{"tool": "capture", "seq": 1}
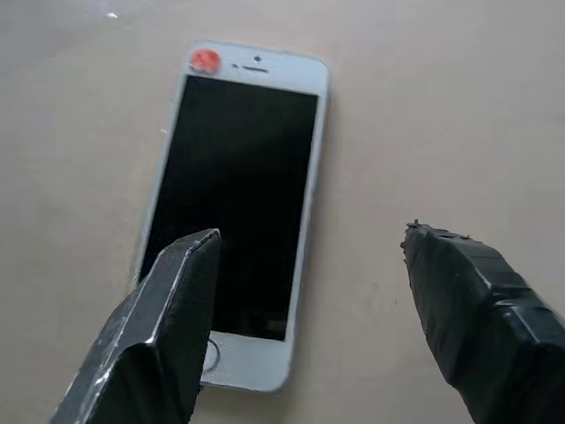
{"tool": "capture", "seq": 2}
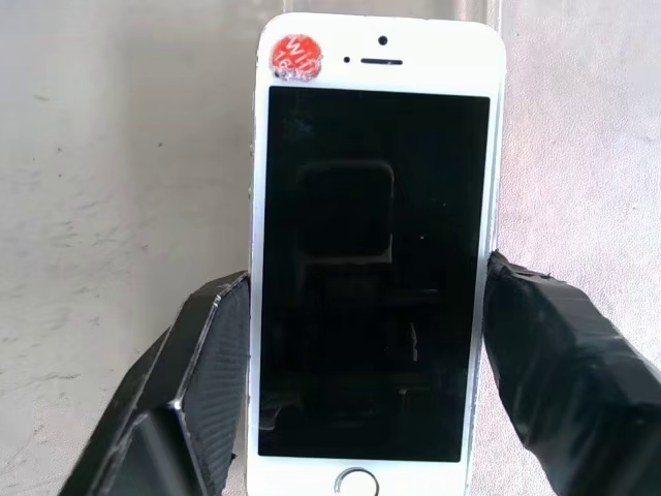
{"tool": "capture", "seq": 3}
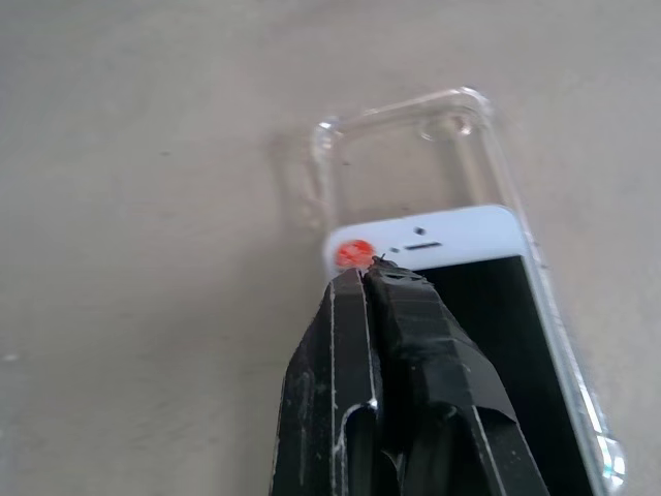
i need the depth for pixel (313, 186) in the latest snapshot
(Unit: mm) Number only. 139
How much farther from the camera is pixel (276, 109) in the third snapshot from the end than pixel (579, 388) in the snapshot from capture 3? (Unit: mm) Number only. 27
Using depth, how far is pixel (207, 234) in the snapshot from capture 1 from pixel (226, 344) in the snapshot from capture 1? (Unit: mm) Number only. 35
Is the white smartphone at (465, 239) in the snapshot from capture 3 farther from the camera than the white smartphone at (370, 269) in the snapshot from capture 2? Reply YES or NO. YES
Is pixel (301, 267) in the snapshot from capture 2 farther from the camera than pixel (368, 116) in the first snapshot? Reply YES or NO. NO
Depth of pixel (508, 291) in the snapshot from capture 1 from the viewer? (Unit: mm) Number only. 63
